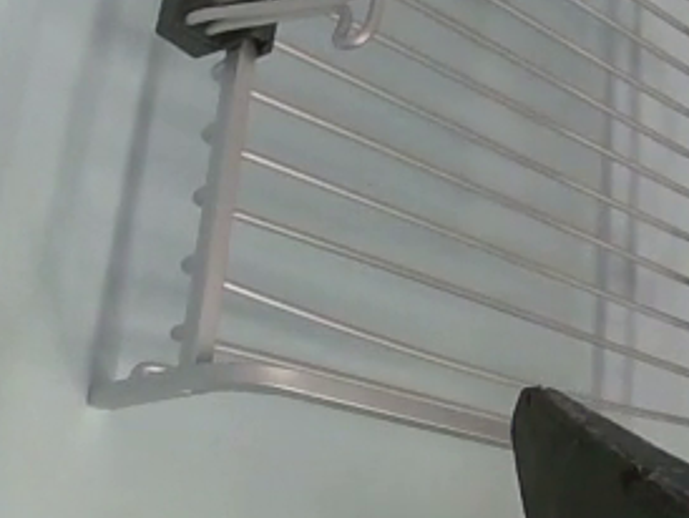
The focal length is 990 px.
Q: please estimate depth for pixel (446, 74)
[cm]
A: 48.4 centimeters
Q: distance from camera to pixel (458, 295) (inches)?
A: 18.2 inches
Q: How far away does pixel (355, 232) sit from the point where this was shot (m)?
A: 0.433 meters
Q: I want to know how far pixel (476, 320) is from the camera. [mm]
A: 472 millimeters
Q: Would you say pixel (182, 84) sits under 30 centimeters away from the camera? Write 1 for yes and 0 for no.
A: 0
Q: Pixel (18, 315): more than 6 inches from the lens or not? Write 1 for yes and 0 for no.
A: 1
